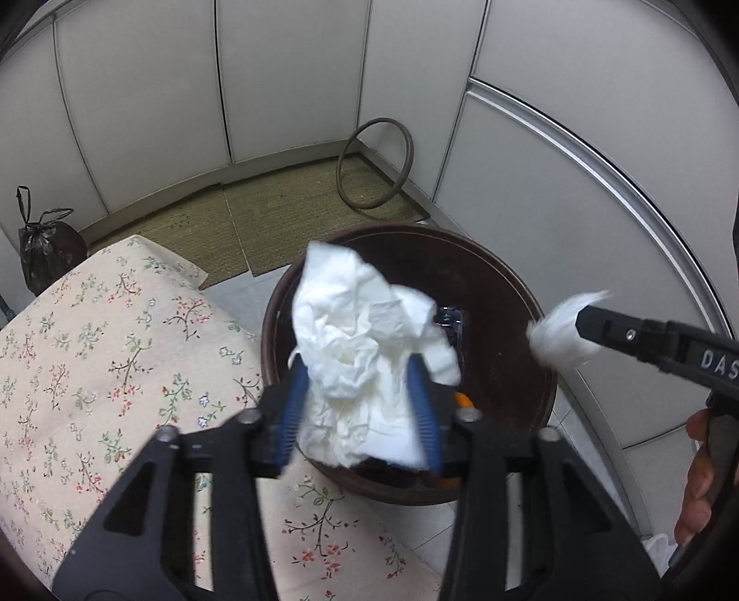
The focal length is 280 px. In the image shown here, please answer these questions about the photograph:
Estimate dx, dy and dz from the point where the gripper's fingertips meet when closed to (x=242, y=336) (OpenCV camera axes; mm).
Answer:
(-99, 4, 102)

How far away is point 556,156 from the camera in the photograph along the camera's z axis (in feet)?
1.052

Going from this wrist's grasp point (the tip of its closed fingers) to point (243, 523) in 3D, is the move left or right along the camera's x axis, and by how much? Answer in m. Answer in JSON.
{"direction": "left", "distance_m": 0.022}

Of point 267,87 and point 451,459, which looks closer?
point 451,459

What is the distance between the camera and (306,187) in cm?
77.6

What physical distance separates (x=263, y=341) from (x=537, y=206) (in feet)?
1.515

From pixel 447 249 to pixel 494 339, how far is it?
0.114 metres

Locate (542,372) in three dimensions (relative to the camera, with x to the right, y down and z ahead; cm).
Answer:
(16.8, 7.3, 21.0)

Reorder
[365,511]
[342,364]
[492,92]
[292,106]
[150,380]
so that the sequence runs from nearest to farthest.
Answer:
1. [342,364]
2. [365,511]
3. [150,380]
4. [492,92]
5. [292,106]

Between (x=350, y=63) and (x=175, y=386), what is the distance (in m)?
0.827

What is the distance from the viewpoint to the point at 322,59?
21.96 inches

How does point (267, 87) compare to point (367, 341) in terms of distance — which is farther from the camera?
point (267, 87)

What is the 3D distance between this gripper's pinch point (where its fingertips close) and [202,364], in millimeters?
154

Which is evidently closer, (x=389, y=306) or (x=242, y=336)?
(x=389, y=306)

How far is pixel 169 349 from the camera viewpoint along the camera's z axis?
212 mm

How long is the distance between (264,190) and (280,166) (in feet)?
0.338

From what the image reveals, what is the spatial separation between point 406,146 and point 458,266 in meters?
0.482

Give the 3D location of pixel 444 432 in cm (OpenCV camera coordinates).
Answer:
(2.6, 4.1, 7.4)

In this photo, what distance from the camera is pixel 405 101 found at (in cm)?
56.7

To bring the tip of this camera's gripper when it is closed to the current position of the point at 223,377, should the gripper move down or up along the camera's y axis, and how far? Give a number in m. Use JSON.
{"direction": "down", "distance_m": 0.034}

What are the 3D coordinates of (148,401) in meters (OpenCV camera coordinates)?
(-0.178, 0.094, 0.181)

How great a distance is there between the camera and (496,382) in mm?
278

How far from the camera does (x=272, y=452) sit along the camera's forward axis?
0.068 m

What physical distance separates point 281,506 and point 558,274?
0.509m

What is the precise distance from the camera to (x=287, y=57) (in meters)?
0.512

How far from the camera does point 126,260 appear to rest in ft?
0.868

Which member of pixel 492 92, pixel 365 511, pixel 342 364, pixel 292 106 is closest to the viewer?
pixel 342 364
